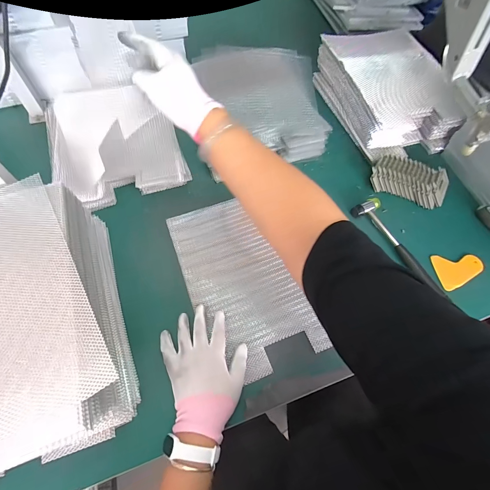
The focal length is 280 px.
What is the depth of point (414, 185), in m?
0.61
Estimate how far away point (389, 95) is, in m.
0.63
